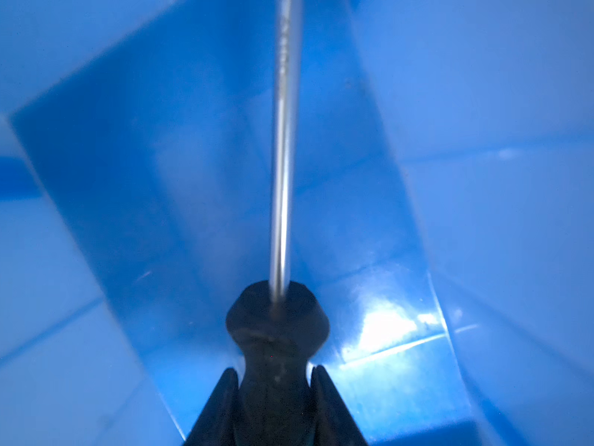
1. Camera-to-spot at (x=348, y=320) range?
about 0.107 metres
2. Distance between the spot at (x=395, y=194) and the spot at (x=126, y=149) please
about 0.101 metres
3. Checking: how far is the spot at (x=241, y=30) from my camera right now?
about 0.082 metres
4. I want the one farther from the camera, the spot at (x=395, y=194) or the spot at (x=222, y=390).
the spot at (x=395, y=194)
